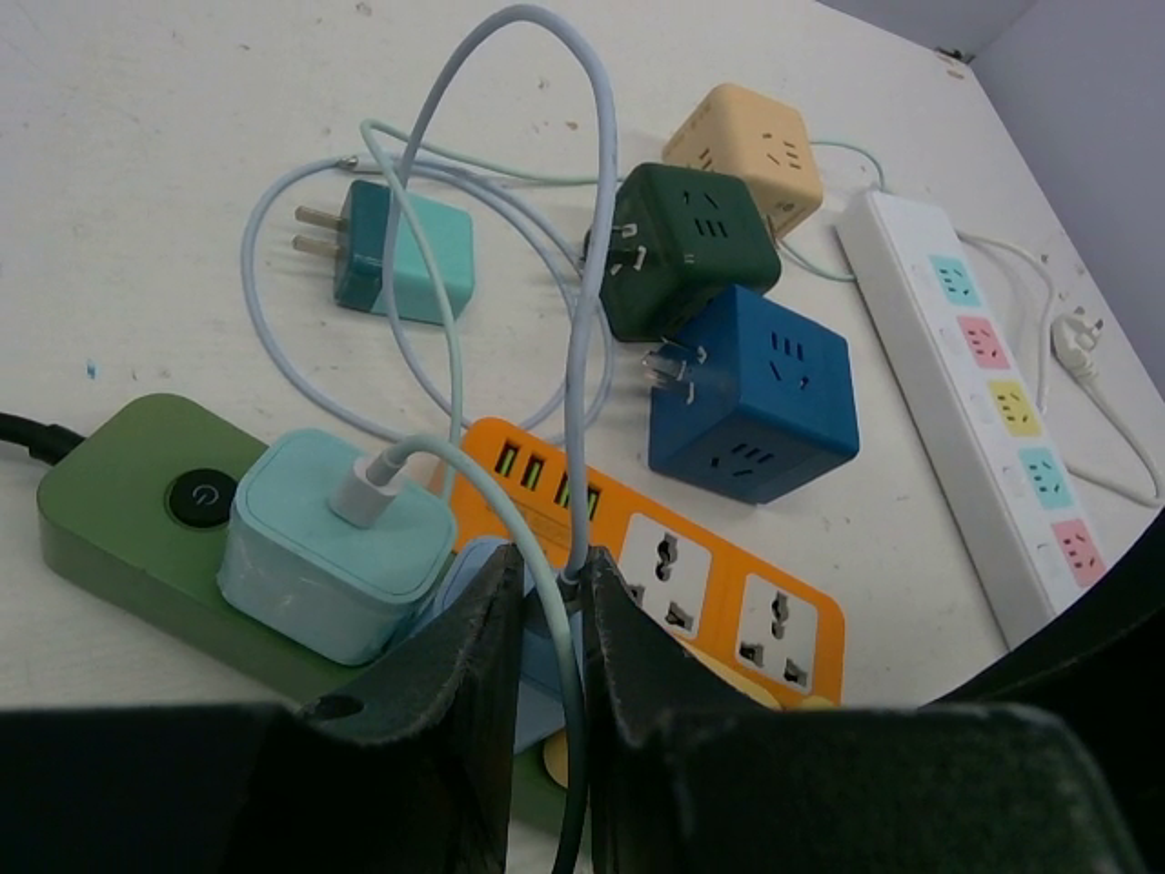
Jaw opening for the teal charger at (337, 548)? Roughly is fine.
4 cm
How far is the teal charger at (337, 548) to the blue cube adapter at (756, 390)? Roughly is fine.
16 cm
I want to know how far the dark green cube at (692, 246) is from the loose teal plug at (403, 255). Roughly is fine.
11 cm
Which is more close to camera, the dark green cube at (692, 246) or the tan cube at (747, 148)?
the dark green cube
